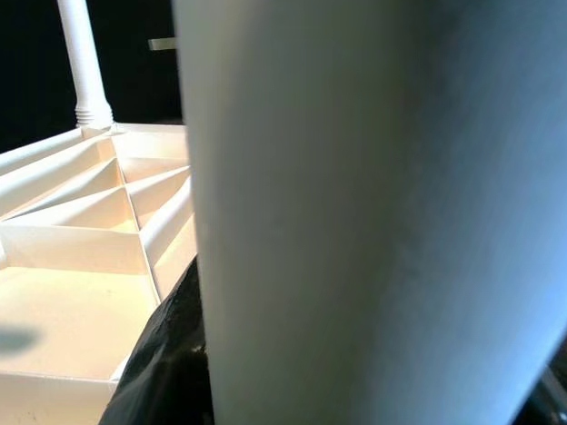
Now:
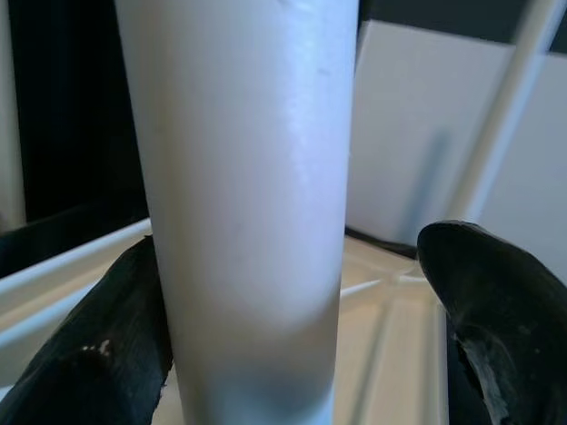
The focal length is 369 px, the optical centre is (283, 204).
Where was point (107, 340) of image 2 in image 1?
on the gripper
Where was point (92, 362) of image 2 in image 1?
on the gripper
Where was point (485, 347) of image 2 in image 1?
on the gripper
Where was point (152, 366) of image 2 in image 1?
on the gripper
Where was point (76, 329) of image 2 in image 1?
on the gripper
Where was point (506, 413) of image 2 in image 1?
on the gripper
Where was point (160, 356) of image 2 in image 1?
on the gripper
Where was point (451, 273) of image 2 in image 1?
on the gripper
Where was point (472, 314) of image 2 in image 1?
on the gripper
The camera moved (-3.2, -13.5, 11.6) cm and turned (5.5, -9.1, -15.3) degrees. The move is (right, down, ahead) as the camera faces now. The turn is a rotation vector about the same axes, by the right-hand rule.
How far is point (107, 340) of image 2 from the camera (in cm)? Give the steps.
In image 1: it moves with the camera, so can't triangulate
Estimated depth ≈ 5.8 cm
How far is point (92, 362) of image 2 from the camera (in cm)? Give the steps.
In image 1: it moves with the camera, so can't triangulate
Estimated depth ≈ 5.7 cm
